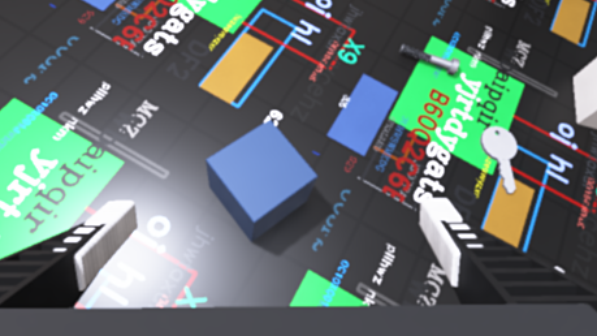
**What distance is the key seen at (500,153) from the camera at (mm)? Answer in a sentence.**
From where the picture was taken, the key seen at (500,153) is about 276 millimetres away.

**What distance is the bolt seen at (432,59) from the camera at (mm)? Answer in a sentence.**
From where the picture was taken, the bolt seen at (432,59) is about 292 millimetres away.

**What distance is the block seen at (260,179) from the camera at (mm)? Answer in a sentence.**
From where the picture was taken, the block seen at (260,179) is about 211 millimetres away.

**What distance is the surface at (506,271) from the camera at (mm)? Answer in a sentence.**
From where the picture was taken, the surface at (506,271) is about 90 millimetres away.

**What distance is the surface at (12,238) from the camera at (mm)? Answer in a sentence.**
From where the picture was taken, the surface at (12,238) is about 224 millimetres away.

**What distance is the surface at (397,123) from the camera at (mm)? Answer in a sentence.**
From where the picture was taken, the surface at (397,123) is about 278 millimetres away.

